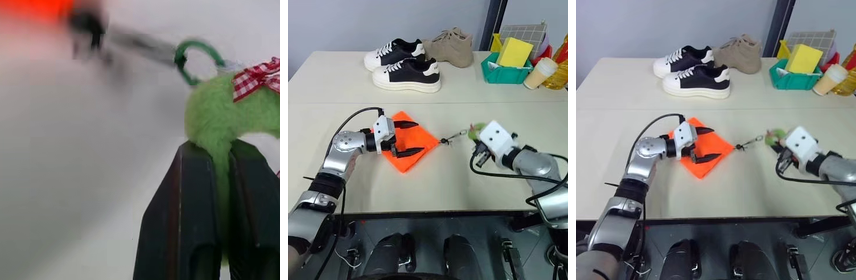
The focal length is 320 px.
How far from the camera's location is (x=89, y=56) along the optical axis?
0.166 meters

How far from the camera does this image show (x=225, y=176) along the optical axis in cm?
8.2

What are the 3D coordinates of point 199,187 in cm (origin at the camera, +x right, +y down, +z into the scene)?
(1.3, 1.0, 7.0)

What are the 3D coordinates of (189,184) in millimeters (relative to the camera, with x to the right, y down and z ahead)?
(11, 10, 71)

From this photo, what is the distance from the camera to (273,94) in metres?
0.092

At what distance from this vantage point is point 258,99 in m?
0.091

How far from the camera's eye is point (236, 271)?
70 millimetres

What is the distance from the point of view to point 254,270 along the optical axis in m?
0.062

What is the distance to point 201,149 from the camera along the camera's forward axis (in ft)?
0.276

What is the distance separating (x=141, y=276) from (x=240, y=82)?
0.193ft

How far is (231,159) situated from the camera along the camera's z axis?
3.25 inches

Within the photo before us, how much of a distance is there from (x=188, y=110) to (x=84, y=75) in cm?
8.8

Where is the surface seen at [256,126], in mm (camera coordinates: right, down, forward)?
(34, -4, 90)

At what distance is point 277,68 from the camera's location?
3.70 inches
